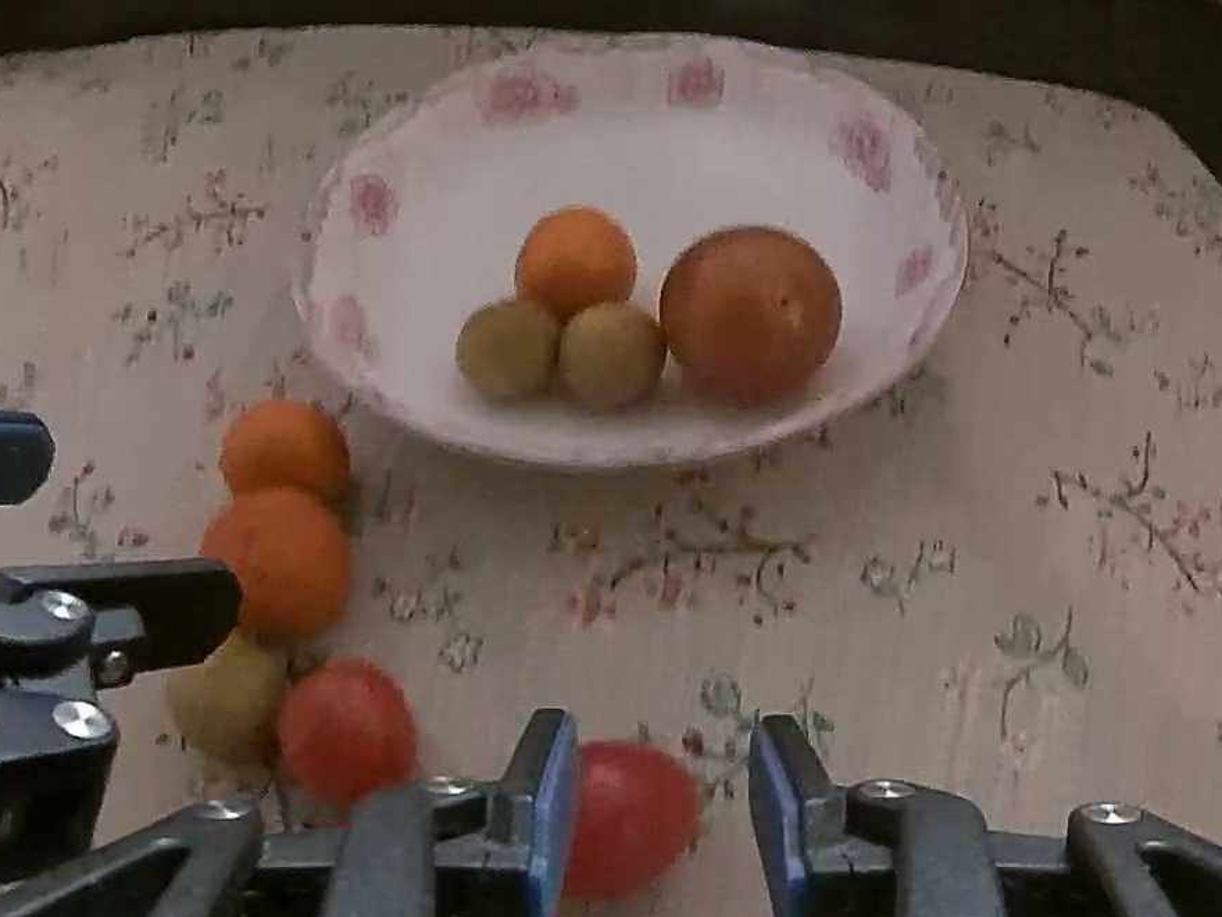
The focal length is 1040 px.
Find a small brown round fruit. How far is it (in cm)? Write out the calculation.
Location: (614, 345)
Opposite edges: (611, 304), (611, 411)
Span in pixels = 411 - 304 = 107 px
Actual span ≈ 2.6 cm
Depth = focal length * actual span / span in pixels = 1040 * 2.6 / 107 = 25.3 cm
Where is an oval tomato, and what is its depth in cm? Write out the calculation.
Location: (629, 828)
Opposite edges: (625, 897), (642, 743)
Span in pixels = sqrt((642 - 625)^2 + (897 - 743)^2) = 155 px
Actual span ≈ 2.9 cm
Depth = focal length * actual span / span in pixels = 1040 * 2.9 / 155 = 19.5 cm
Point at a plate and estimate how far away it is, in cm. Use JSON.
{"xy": [683, 138], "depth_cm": 32.1}
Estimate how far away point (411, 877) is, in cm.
8.0
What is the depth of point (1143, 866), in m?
0.08
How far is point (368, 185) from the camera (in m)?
0.29
